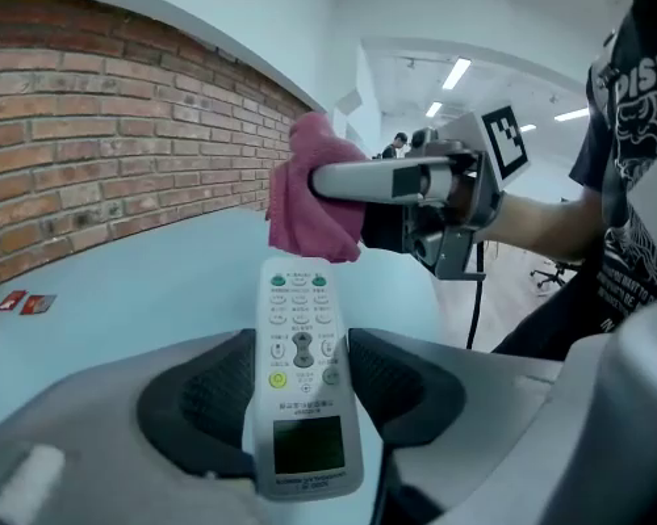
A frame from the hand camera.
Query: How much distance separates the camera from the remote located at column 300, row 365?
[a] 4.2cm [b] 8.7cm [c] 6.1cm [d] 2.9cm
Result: [b] 8.7cm
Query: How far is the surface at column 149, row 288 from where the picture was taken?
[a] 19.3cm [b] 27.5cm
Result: [b] 27.5cm
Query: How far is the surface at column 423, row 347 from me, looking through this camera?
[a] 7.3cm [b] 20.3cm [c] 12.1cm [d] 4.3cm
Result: [a] 7.3cm
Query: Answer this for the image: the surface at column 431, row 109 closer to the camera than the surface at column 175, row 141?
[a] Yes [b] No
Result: [b] No
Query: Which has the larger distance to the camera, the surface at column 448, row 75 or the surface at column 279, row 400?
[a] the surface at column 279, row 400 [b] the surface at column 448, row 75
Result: [b] the surface at column 448, row 75
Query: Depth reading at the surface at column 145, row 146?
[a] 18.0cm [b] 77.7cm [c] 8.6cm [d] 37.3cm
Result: [d] 37.3cm
